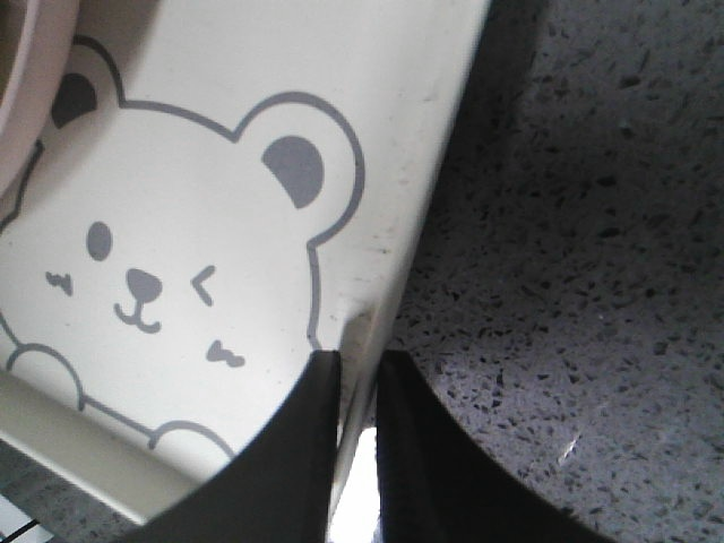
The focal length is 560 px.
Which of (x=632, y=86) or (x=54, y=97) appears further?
(x=54, y=97)

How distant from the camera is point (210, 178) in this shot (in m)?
0.144

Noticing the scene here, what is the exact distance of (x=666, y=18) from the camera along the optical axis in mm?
109

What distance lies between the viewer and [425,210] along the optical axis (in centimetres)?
13.1

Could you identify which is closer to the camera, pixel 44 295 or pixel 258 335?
pixel 258 335

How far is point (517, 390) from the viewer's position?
0.430 ft

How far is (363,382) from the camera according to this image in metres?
0.127

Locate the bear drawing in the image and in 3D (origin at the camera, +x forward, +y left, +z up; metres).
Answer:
[171, 260], at (0.154, 0.053, -0.002)

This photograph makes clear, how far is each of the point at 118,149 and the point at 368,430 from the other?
101mm

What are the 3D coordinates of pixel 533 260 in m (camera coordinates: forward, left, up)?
(0.125, -0.038, -0.002)

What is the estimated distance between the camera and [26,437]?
17.3cm

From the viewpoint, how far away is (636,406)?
0.399ft

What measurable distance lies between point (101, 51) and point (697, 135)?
14.3 centimetres

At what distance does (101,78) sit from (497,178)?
10.7 centimetres

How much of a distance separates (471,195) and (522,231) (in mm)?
14

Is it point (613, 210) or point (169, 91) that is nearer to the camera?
point (613, 210)

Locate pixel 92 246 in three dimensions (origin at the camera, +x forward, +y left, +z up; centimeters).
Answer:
(16.2, 7.9, 0.2)

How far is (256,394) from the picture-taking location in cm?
15.1
